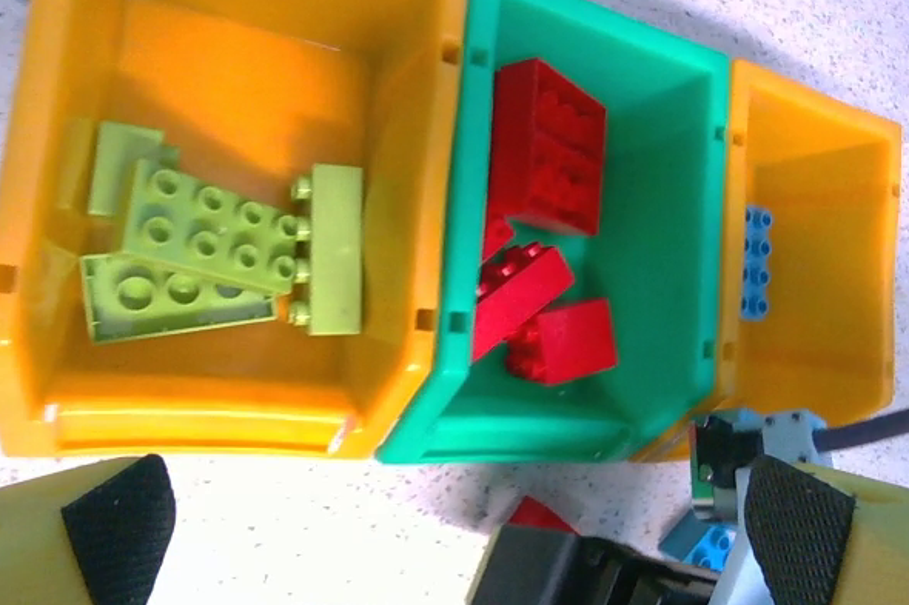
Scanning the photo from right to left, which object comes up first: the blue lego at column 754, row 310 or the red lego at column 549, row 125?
the blue lego
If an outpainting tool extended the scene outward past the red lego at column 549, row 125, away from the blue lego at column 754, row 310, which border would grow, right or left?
left
